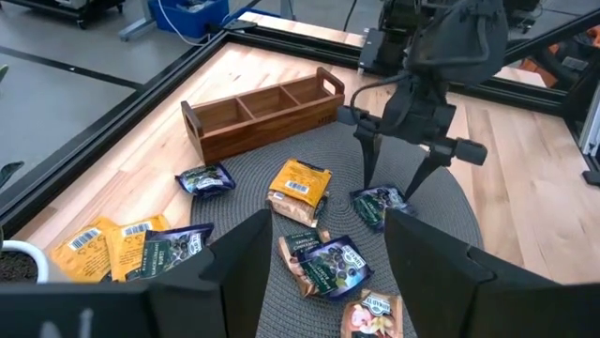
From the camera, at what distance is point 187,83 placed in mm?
567

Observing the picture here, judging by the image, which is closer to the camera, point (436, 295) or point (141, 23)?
point (436, 295)

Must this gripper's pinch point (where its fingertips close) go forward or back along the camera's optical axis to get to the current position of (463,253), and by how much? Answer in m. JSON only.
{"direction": "back", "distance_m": 0.038}

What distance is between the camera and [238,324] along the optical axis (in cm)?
6.9

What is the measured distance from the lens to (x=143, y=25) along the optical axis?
2.495 meters

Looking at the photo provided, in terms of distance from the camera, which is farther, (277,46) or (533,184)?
(277,46)

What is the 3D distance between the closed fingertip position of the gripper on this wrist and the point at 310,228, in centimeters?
26.8

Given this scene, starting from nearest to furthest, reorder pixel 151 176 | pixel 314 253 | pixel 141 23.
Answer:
pixel 314 253, pixel 151 176, pixel 141 23

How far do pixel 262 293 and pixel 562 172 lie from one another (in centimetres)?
59.0

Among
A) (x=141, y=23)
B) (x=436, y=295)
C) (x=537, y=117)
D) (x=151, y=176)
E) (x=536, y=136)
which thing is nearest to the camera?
(x=436, y=295)

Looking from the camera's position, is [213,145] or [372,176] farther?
[372,176]

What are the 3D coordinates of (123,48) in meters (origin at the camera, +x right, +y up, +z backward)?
(-1.375, 0.946, -2.307)

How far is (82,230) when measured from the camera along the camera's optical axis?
1.097ft

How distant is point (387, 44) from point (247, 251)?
2.048 ft

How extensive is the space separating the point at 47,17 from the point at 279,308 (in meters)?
3.372

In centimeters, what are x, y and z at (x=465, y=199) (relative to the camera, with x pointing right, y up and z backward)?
(23.1, -3.9, -42.7)

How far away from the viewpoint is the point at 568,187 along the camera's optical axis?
466 millimetres

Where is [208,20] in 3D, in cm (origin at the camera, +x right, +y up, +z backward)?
(-76.9, 124.0, -247.0)

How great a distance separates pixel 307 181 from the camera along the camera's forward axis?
0.410 meters

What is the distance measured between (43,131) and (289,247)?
6.260ft

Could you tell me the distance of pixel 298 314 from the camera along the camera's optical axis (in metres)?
0.302

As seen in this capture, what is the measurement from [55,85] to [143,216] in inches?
84.79

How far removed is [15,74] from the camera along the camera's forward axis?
194.7 cm

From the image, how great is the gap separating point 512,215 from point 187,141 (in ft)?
1.575

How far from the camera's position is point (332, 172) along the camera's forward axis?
441mm

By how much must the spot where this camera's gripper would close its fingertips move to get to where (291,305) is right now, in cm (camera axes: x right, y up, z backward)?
(-2.2, -11.7, -19.8)

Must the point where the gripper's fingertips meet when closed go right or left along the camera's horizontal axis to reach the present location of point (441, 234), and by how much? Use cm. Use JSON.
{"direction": "right", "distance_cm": 2.8}
